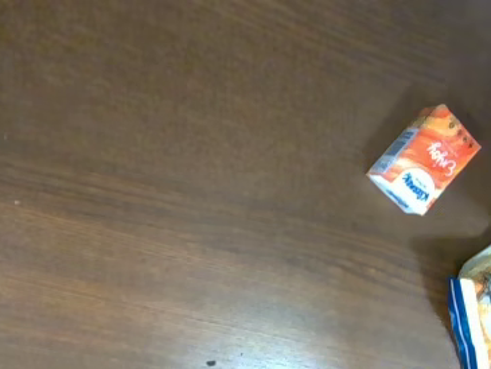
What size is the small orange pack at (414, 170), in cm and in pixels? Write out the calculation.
Actual span ≈ 8.1 cm
Edge pixels: (390, 199), (458, 120)
Apparent span = √((458 - 390)² + (199 - 120)²) = 104 px
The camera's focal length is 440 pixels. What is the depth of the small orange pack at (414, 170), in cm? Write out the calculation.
Distance from the camera = focal length · actual span / apparent span = 440 · 8.1 / 104 = 34.3 cm
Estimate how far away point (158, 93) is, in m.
0.323
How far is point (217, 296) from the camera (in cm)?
36.6
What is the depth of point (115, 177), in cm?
32.8
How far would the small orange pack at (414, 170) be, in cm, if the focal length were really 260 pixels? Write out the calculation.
Distance from the camera = focal length · actual span / apparent span = 260 · 8.1 / 104 = 20.2 cm
